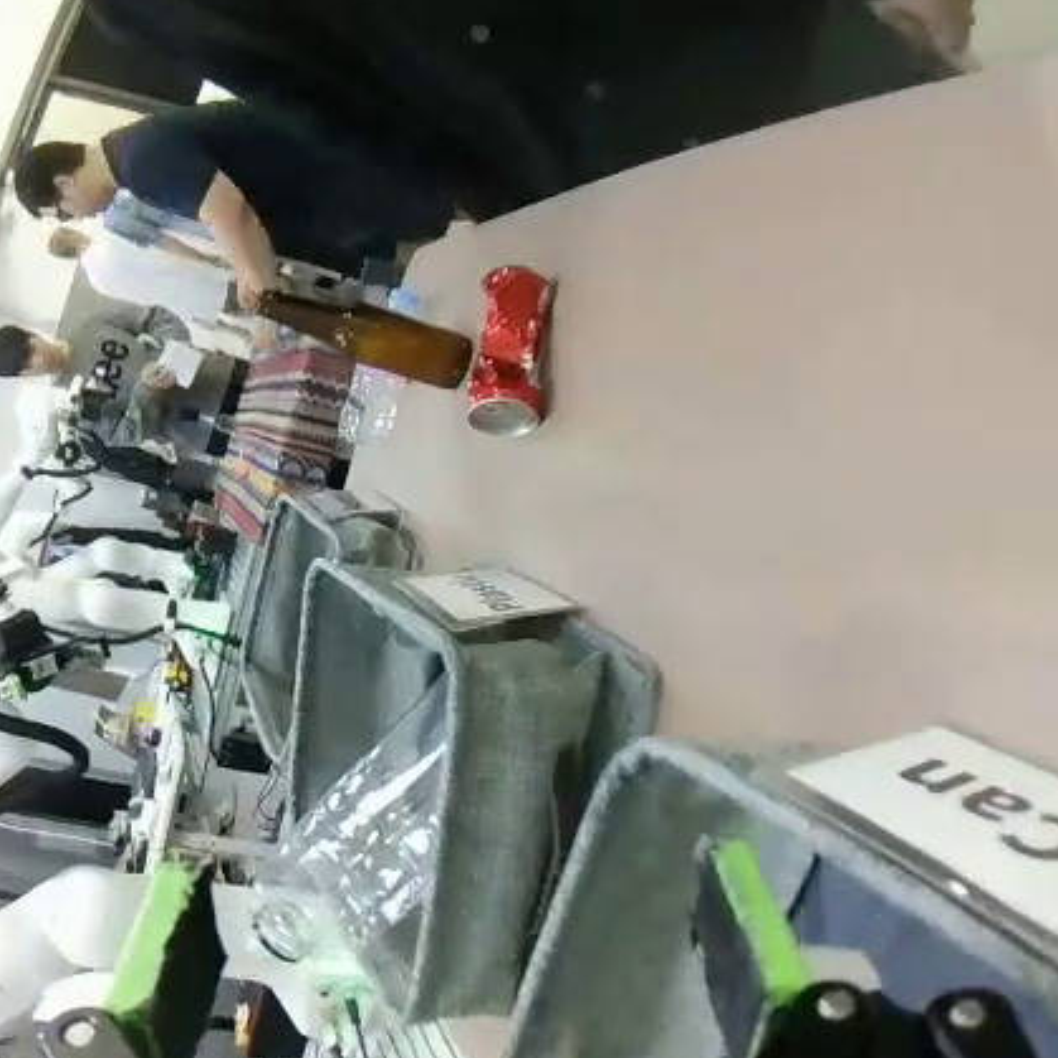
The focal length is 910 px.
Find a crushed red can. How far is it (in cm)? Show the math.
Pixel: (506, 377)
Edges: (504, 435), (519, 269)
Size in pixels = √((519 − 504)² + (435 − 269)²) = 167 px
Real size ≈ 12.4 cm
Depth = focal length × real size ÷ size in pixels = 910 × 12.4 ÷ 167 = 67.6 cm
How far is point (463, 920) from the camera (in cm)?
43.6
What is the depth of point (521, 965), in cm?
45.6
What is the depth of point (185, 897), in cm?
12.6
